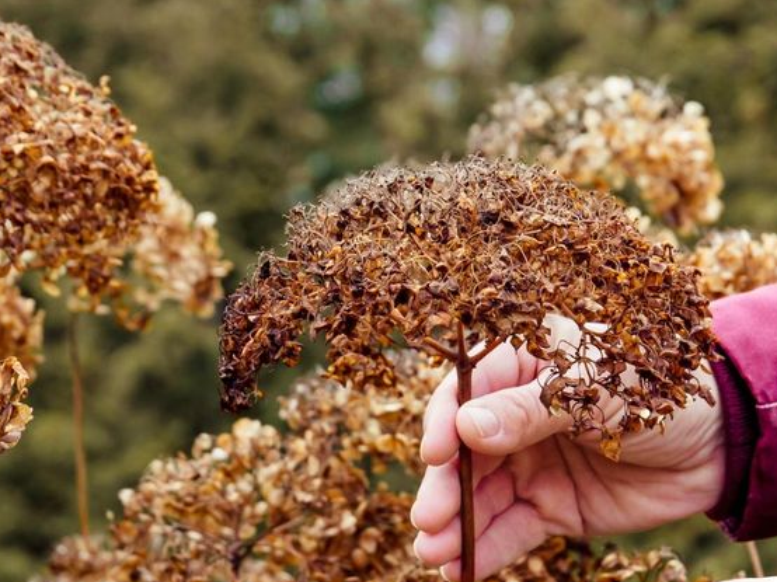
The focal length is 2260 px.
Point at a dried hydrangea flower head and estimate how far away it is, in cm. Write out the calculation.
Location: (477, 289)
Edges: (258, 268), (704, 310)
Apparent size = √((704 − 258)² + (310 − 268)²) = 448 px
True size ≈ 13.3 cm
Distance = focal length × true size ÷ apparent size = 2260 × 13.3 ÷ 448 = 67.1 cm
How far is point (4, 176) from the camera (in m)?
0.74
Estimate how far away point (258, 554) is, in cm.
84.9
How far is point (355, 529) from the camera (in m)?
0.82
